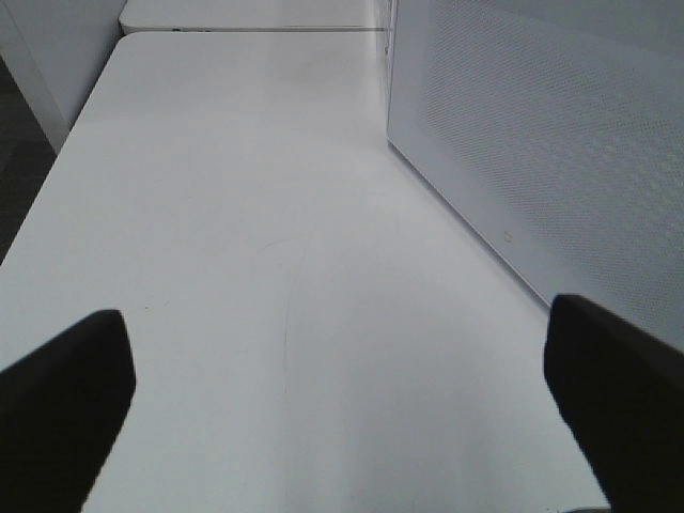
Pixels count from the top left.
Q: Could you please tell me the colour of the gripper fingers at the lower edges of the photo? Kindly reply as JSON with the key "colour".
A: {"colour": "black"}
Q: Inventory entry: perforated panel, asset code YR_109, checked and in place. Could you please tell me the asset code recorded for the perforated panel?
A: YR_109
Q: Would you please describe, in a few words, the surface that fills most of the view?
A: A smooth, plain white flat surface
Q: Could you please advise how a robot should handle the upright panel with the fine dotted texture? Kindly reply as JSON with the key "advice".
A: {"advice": "Approach it slowly and avoid bumping or scraping it with the gripper."}
Q: Between the white perforated panel at (534,140) and the point at (16,71), which is at greater depth?
A: point at (16,71)
